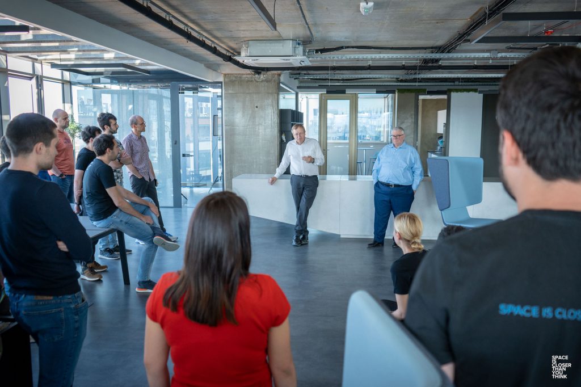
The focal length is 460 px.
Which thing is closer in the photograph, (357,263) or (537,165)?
(537,165)

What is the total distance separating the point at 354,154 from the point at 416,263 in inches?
432

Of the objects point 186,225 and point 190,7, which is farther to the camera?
point 186,225

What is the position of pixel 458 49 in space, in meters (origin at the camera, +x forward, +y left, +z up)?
(8.42, -3.08, 2.64)

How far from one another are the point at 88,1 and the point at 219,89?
517cm

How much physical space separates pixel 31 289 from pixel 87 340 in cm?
168

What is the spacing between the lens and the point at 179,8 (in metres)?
5.56

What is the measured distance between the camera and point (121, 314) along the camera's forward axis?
4055mm

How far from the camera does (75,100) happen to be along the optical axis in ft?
32.0

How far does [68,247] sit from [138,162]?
4421mm

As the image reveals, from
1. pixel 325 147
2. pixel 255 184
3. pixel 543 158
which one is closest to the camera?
pixel 543 158

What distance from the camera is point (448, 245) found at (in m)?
0.73

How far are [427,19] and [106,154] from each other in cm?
442

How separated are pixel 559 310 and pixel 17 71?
954 cm

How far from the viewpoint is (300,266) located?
550 cm

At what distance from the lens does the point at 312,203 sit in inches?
261

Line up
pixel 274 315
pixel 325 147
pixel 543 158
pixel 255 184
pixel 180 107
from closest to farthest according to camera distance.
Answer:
pixel 543 158 → pixel 274 315 → pixel 255 184 → pixel 180 107 → pixel 325 147

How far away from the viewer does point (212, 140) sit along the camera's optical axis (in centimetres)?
1032

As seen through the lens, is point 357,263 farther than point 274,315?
Yes

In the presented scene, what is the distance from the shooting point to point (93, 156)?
5.12 meters

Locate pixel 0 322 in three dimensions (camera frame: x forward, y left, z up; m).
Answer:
(2.29, 1.45, -0.64)

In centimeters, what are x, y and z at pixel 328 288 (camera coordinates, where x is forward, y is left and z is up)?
(470, -39, -97)

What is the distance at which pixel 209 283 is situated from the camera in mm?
1393
